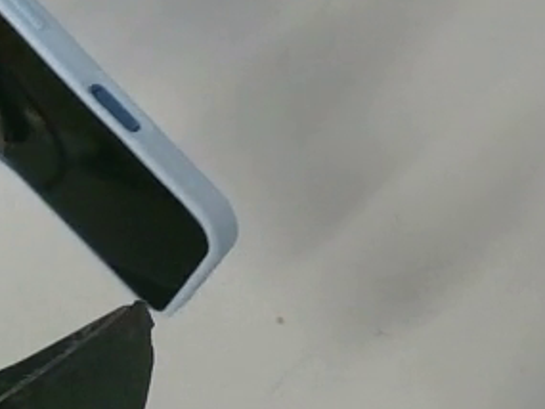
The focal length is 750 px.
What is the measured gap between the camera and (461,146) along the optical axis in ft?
1.371

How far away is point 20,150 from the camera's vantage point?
0.272m

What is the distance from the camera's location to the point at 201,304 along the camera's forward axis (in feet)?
1.451

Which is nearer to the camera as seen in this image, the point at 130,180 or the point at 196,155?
the point at 130,180

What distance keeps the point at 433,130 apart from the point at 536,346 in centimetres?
13.7

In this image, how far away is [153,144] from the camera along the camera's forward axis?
0.762 feet

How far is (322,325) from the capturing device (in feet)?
1.348

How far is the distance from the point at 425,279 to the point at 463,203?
48mm

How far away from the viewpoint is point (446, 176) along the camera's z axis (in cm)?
41.5

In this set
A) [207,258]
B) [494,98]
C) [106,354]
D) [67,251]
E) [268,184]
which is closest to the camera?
[106,354]

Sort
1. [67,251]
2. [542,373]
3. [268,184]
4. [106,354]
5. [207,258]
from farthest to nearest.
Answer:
[67,251], [268,184], [542,373], [207,258], [106,354]

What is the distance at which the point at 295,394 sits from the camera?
403 millimetres

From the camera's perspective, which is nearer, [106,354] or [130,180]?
[106,354]

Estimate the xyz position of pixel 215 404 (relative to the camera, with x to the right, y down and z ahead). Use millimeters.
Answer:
(-31, 111, 417)

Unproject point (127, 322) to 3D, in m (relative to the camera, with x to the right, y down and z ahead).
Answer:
(-0.026, 0.021, 0.139)

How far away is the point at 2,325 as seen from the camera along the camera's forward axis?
48.6cm

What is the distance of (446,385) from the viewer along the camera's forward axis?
375 mm

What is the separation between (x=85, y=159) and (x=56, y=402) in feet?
0.491

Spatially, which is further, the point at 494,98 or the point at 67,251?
the point at 67,251

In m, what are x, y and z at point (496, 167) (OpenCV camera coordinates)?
(0.124, -0.021, 0.406)

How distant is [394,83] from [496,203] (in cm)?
10.0

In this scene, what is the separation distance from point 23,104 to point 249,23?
0.880 ft

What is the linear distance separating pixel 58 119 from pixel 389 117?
0.781ft
